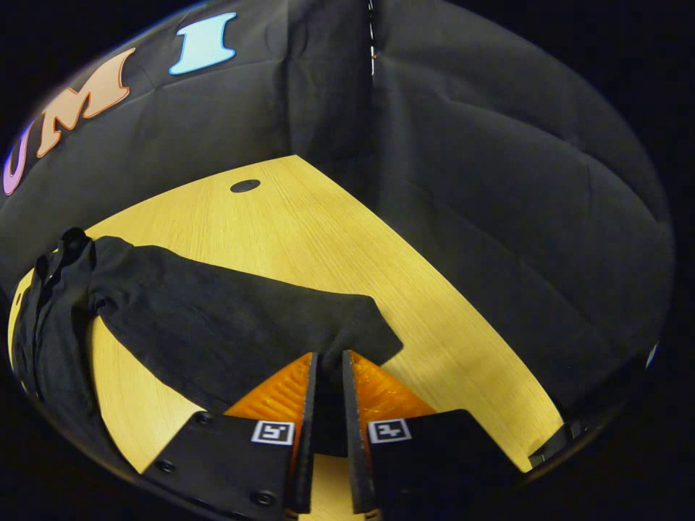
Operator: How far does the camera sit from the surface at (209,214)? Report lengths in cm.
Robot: 29.2
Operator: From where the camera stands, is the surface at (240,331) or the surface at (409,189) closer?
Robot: surface at (240,331)
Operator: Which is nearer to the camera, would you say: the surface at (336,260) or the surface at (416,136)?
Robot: surface at (336,260)
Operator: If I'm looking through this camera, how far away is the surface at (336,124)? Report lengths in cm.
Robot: 47.8
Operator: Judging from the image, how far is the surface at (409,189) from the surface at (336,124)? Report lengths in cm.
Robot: 28.2
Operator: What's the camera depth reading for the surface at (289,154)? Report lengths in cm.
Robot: 48.5
